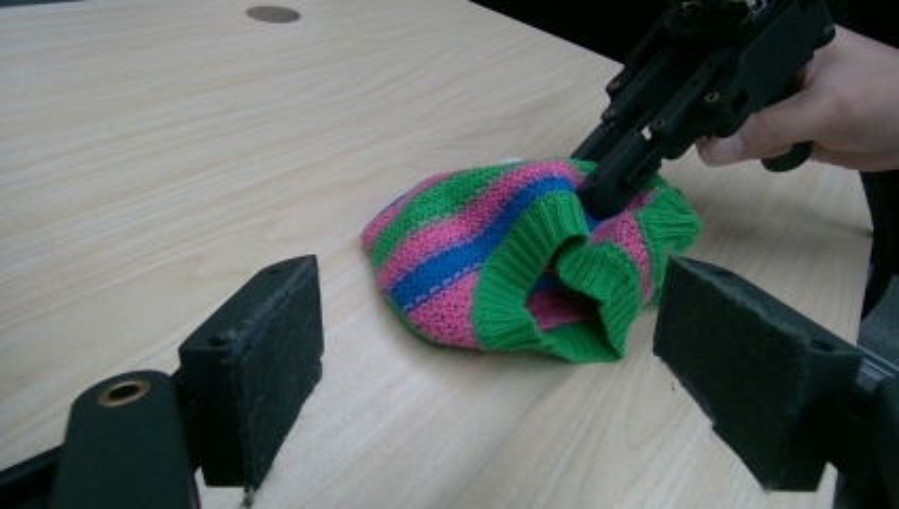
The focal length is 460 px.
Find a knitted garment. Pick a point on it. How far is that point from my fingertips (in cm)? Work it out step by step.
Where the fingertips would meet: at (488, 285), depth ≈ 11.4 cm
Knitted garment: at (509, 274), depth ≈ 18.6 cm
Ahead = object depth − fingertip depth = 18.6 − 11.4 = 7.2 cm
Right of the fingertips ≈ 1.5 cm
Down from the fingertips ≈ 0.1 cm
Straight-line distance = √(ahead² + right² + down²) = √(7.2² + 1.5² + 0.1²) = 7.4 cm
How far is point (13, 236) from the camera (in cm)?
20.1
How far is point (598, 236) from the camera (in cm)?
19.5
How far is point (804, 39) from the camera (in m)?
0.191
